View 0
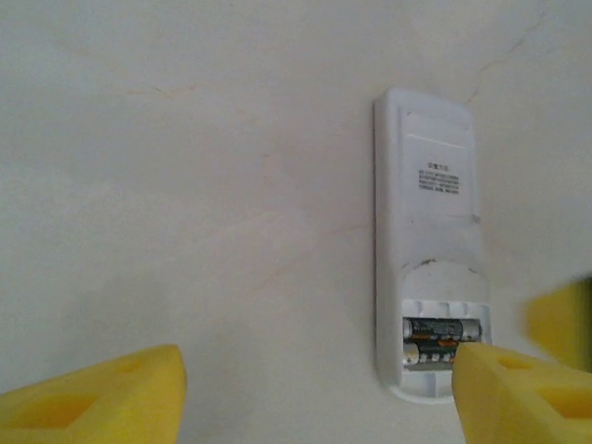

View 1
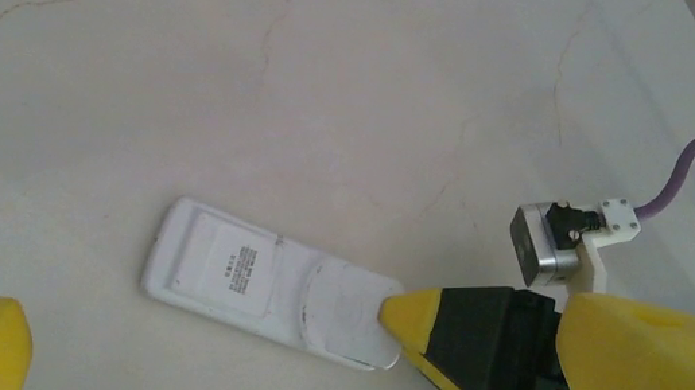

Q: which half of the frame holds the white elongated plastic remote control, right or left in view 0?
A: Right
